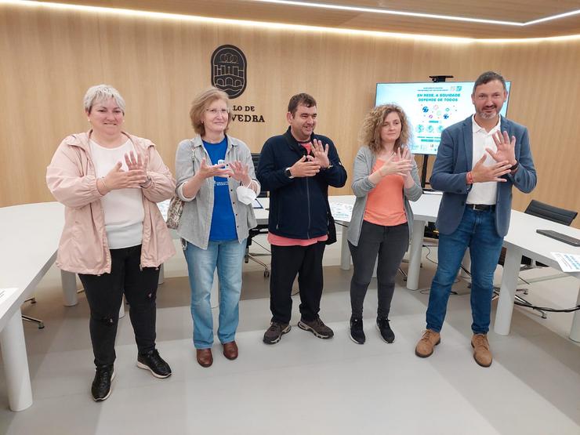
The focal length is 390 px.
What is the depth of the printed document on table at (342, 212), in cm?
337.5
